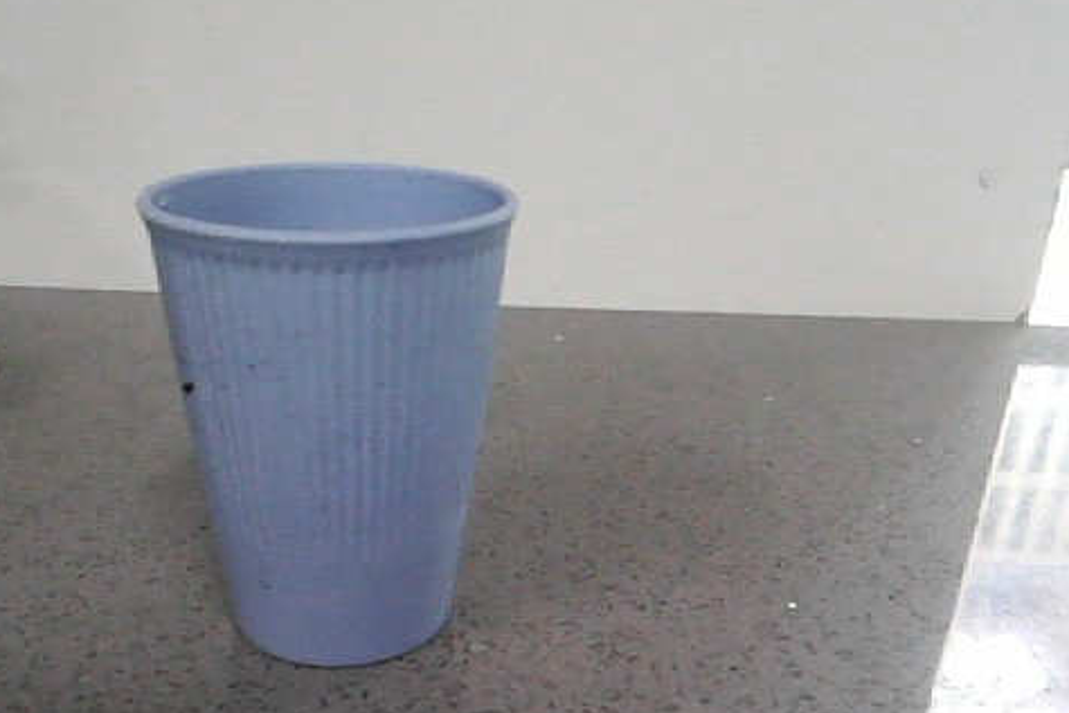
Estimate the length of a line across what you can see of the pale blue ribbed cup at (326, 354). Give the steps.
True size ≈ 12.9 cm
Opposite edges: (326, 165), (326, 664)
Size in pixels = 664 − 165 = 499 px
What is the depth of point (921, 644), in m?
0.286
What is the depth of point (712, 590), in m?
0.309
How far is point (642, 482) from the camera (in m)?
0.372
